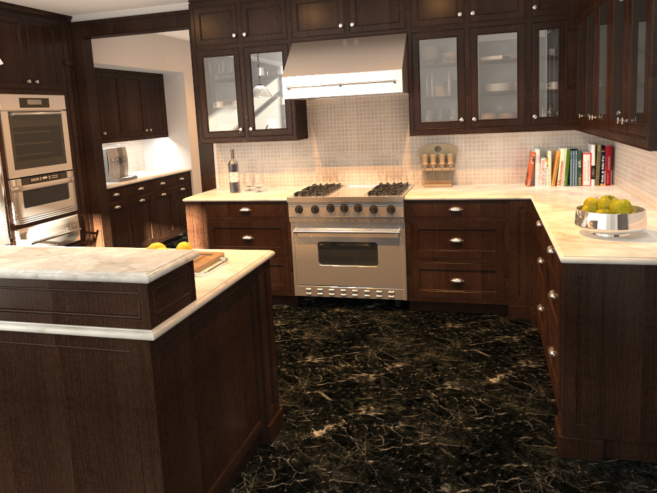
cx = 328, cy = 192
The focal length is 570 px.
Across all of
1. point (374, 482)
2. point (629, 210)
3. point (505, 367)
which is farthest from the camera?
point (505, 367)

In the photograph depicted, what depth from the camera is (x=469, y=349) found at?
365 cm

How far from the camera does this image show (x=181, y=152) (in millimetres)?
7572

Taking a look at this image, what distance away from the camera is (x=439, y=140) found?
185 inches

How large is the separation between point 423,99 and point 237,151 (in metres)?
1.80

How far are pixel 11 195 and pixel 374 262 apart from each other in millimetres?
3078

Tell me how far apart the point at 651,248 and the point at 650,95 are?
2.18ft

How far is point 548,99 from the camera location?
13.7 ft

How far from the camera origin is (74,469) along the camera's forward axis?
1.95m

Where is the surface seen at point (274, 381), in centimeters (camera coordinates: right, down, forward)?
(-27, 92, 278)

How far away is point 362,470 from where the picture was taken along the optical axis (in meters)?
2.47

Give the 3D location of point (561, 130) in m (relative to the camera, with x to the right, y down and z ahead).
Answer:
(1.83, -0.49, 4.44)

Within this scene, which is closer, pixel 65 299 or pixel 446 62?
pixel 65 299

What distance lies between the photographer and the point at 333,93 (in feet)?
14.0

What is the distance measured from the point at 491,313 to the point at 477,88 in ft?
5.57

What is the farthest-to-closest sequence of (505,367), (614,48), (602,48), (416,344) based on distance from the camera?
(416,344)
(505,367)
(602,48)
(614,48)

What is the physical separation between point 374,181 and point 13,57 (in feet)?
10.6

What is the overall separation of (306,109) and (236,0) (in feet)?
3.48

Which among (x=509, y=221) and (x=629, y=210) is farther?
(x=509, y=221)

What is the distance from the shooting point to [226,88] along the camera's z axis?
15.8ft

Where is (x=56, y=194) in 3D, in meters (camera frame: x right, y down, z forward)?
(-2.51, 0.02, 5.21)

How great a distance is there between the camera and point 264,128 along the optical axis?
15.7 ft
